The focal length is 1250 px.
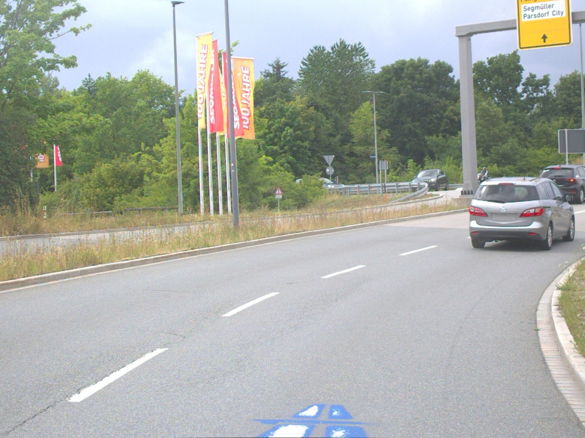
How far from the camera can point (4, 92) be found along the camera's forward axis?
3816 centimetres

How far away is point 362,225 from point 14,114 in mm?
12699

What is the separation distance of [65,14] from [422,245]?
19981mm

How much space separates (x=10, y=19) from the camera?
1536 inches

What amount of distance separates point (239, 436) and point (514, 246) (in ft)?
71.3

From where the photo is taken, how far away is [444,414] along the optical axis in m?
8.76

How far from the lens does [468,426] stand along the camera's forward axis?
27.3 ft

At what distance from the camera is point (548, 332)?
45.3ft

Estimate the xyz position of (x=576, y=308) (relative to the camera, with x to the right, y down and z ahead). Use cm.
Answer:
(339, 106, 1505)

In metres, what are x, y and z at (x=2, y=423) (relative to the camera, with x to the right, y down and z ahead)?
(-1.90, 1.34, 8.19)

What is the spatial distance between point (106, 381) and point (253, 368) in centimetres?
140

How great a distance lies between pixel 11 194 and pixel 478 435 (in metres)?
31.5

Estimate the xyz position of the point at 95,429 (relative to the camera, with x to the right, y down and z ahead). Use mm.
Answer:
(-1265, 1343, 8024)

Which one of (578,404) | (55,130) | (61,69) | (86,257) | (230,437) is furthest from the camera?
(61,69)

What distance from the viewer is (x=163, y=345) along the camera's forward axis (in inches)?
480

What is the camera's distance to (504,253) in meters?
26.8

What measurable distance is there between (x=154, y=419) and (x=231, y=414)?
0.57 meters

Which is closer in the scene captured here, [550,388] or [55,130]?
[550,388]

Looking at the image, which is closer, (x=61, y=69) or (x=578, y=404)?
(x=578, y=404)

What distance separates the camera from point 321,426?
8.23 m

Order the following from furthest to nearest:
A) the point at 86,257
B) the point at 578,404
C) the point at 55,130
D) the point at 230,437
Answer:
1. the point at 55,130
2. the point at 86,257
3. the point at 578,404
4. the point at 230,437

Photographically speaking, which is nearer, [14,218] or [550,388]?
[550,388]

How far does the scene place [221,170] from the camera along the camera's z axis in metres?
56.3
